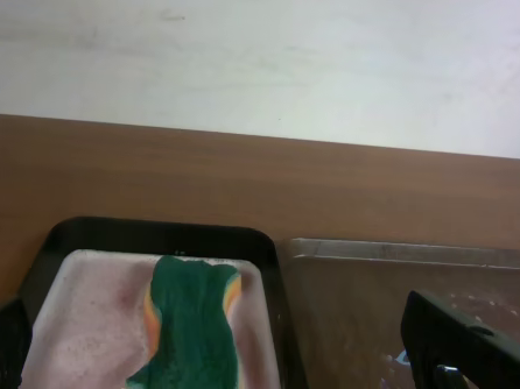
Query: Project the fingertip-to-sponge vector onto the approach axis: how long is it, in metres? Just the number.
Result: 0.144
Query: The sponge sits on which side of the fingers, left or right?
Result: left
